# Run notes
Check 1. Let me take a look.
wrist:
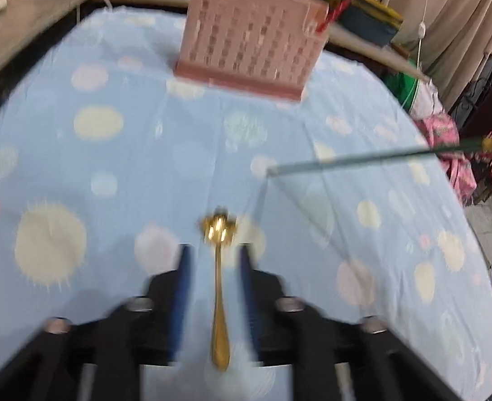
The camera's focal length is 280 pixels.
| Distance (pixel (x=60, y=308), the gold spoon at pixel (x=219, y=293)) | 111mm. |
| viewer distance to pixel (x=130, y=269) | 178mm. |
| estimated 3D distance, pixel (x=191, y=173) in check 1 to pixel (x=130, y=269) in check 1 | 104mm. |
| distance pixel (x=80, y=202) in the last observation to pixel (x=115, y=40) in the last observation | 300mm. |
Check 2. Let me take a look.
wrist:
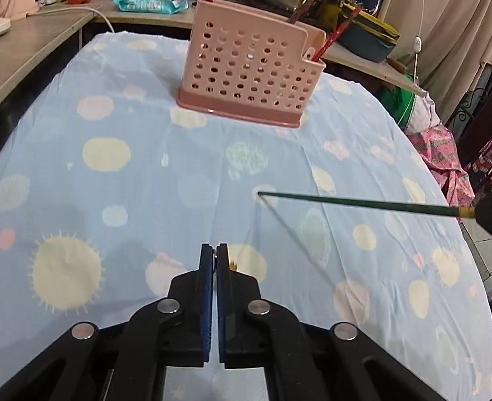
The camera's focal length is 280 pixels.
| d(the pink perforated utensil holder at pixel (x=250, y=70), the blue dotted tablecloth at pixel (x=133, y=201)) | 215mm. |
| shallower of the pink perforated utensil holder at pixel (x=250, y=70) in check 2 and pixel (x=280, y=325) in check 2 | Pixel (x=280, y=325) in check 2. |
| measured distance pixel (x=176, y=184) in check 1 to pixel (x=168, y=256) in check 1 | 66mm. |
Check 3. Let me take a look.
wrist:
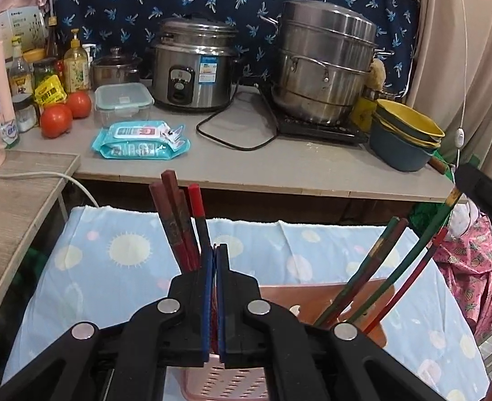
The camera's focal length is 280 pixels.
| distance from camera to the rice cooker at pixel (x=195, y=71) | 655mm. |
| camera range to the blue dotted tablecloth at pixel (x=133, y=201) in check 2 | 241mm. |
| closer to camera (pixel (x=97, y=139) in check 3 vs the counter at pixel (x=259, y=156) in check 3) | Pixel (x=97, y=139) in check 3. |
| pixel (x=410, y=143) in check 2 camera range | 517mm. |
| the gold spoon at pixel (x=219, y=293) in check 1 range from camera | 185mm. |
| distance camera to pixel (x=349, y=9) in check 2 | 720mm. |
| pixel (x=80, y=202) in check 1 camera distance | 191mm. |
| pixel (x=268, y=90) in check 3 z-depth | 873mm. |
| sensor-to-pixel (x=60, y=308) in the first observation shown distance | 143mm. |
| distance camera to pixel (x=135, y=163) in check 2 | 267mm. |
